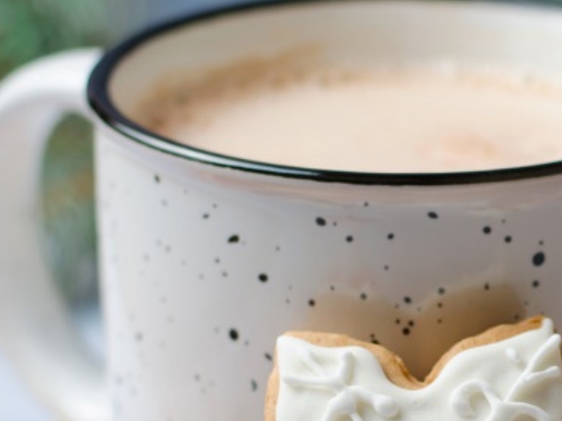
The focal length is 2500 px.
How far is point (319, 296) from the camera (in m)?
0.325
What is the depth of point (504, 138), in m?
0.353
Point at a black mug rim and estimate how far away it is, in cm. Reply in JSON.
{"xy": [395, 178], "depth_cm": 31.2}
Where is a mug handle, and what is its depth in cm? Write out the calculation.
Pixel: (20, 236)
Edges: (11, 74), (48, 407)
Size in pixels = √((48 - 11)² + (407 - 74)²) = 335 px
True size ≈ 5.2 cm
Distance = focal length · true size / size in pixels = 2500 · 5.2 / 335 = 38.8 cm
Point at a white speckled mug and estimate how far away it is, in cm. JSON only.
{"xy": [331, 250], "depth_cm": 32.1}
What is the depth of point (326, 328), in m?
0.327
